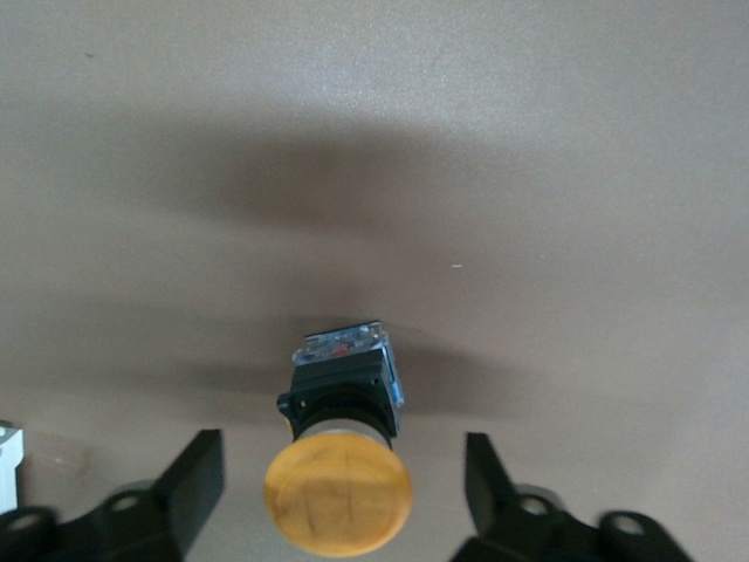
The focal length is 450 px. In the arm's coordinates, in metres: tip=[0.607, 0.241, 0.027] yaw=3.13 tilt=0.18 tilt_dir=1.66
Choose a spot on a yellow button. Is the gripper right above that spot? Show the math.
Yellow button: at (339, 497)
Where the gripper would land: (347, 447)
Offset right in the picture ≈ 0.001 m
Offset up in the picture ≈ 0.020 m, ignoring height (the point only appears below the landing spot because of the viewpoint)
Picture right, in the arm's axes = (cos(yaw), sin(yaw)) = (cos(3.13), sin(3.13)) = (-1.000, 0.012)
Picture up, in the arm's axes = (-sin(yaw), cos(yaw)) = (-0.012, -1.000)
Move = offset right × picture right + offset up × picture up = 0.001 × (-1.000, 0.012) + 0.020 × (-0.012, -1.000) = (-0.001, -0.020) m
New position = tip + move = (0.607, 0.241) + (-0.001, -0.020) = (0.606, 0.221) m
Distance to move = √((-0.001)² + (-0.020)²) = 0.02002 m
Lined up (within 0.02 m)? 0.02002 ≥ 0.02, so no
